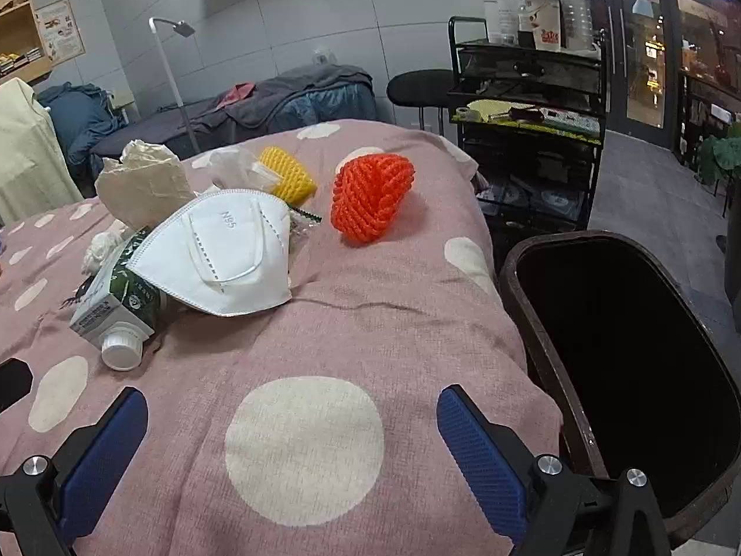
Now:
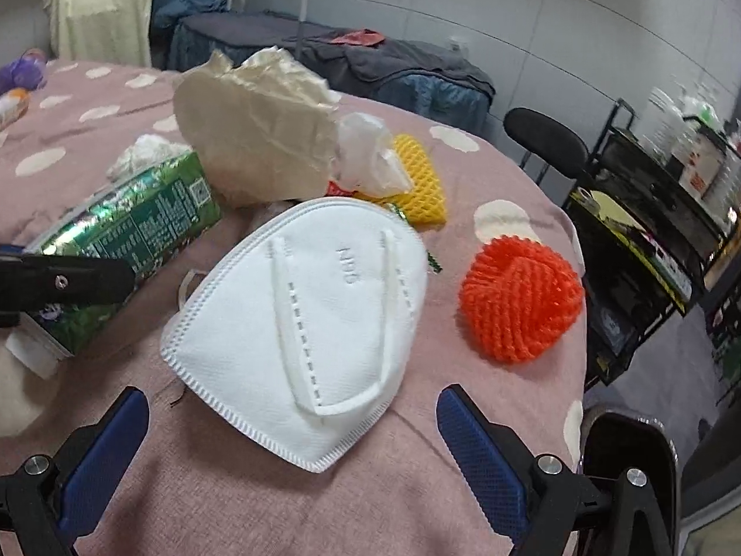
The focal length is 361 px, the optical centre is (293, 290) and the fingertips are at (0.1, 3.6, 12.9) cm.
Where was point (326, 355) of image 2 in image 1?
[221, 260]
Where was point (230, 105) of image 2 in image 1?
[123, 186]
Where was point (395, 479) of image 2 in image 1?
[299, 327]
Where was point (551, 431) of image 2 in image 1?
[433, 261]
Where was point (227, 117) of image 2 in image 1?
[126, 194]
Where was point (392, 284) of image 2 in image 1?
[259, 222]
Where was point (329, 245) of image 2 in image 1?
[216, 212]
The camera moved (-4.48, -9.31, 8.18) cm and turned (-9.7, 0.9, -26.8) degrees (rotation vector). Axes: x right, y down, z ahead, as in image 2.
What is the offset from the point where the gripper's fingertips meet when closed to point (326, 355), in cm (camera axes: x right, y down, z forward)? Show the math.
Match in image 1: (221, 260)
Lens distortion: small
Without the rotation = (221, 260) rotated by (9.7, -0.9, 26.8) degrees = (249, 167)
Disparity in y = 167 - 355 = -188 px
Pixels from centre = 167 - 290 = -123 px
Depth = (focal length × move down - pixels from centre × move ahead) / disparity = (361 × (-9.31) - (-123) × 8.18) / (-188) = (-3360.91 - (-1006.14)) / (-188) = -2354.77 / (-188) = 12.5 cm
Right of the camera = (x - centre x) × depth / focal length = (326 - 293) × 12.5 / 361 = 1.1 cm
Down from the camera = (y - centre y) × depth / focal length = (355 - 290) × 12.5 / 361 = 2.3 cm
From the fingertips = (right, down, depth) - fingertips = (1.1, 2.3, 12.5) - (0.1, 3.6, 12.9) = (1.0, -1.3, -0.4) cm
Would closing now pinch that exact spot? maybe
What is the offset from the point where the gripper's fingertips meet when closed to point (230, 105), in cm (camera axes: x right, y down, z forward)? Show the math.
Match in image 1: (123, 186)
Lens distortion: too large to triangulate
Depth ≈ 17.1 cm
Right of the camera ≈ -3.4 cm
Down from the camera ≈ -9.8 cm
From the fingertips = (right, down, depth) - fingertips = (-3.4, -9.8, 17.1) - (0.1, 3.6, 12.9) = (-3.5, -13.4, 4.2) cm
Would closing now pinch that exact spot? no
